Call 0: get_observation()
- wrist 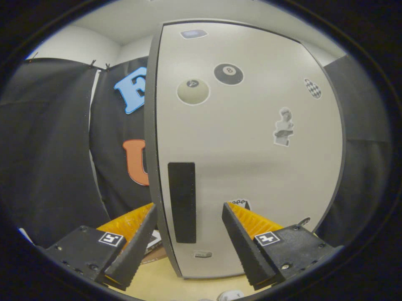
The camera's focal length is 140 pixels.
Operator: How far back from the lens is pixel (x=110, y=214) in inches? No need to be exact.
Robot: Its depth is about 28 inches.
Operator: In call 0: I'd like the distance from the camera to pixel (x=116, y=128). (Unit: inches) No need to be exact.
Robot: Around 29 inches.
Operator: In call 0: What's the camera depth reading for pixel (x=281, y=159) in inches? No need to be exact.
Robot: Somewhere near 7 inches.
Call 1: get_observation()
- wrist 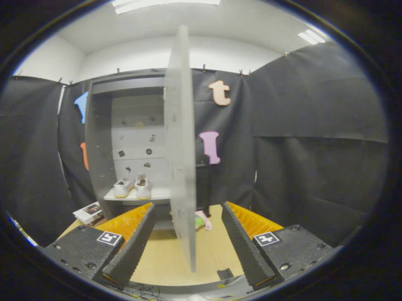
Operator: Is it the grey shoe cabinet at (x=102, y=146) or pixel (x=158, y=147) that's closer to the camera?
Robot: The closer one is the grey shoe cabinet at (x=102, y=146).
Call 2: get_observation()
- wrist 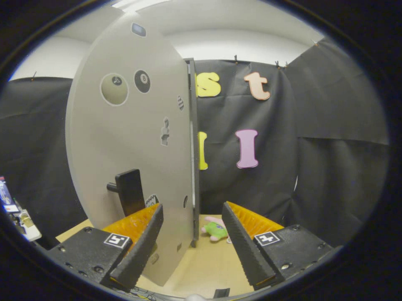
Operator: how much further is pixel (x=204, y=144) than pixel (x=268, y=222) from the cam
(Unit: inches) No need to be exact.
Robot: Pixel (x=204, y=144) is farther by 31 inches.
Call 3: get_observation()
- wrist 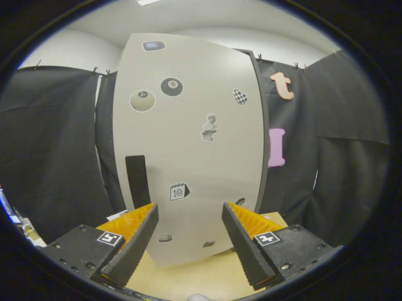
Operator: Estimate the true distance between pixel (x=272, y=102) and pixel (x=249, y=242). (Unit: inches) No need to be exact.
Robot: Close to 43 inches.
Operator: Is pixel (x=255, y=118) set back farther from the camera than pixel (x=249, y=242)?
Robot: Yes
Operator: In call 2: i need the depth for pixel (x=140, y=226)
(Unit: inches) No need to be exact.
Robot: About 4 inches.
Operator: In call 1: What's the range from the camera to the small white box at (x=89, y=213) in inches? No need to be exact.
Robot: Depth: 23 inches.
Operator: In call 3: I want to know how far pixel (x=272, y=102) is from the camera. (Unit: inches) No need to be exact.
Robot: About 35 inches from the camera.
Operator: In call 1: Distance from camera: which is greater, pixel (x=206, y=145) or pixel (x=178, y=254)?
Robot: It would be pixel (x=206, y=145).
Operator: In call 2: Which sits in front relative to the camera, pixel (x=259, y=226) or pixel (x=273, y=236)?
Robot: Closer: pixel (x=273, y=236)
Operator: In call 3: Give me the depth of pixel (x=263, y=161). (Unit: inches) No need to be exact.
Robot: It's roughly 15 inches from the lens.
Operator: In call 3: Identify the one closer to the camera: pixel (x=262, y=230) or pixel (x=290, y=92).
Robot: Looks like pixel (x=262, y=230).
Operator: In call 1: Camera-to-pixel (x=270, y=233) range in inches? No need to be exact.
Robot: Maybe 3 inches.
